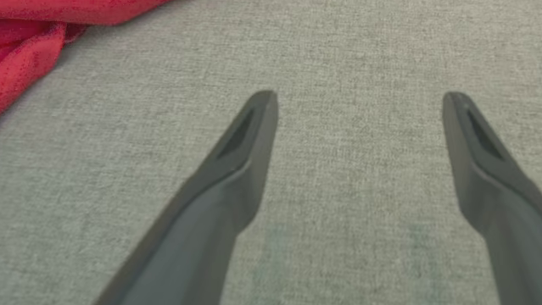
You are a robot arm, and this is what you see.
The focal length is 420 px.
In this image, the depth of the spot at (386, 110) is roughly 16.3 cm.
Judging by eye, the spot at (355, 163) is 15.5 cm from the camera.
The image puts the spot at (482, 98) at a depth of 15.8 cm.
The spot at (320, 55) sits 18.3 cm from the camera.
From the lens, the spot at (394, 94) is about 16.6 cm away.
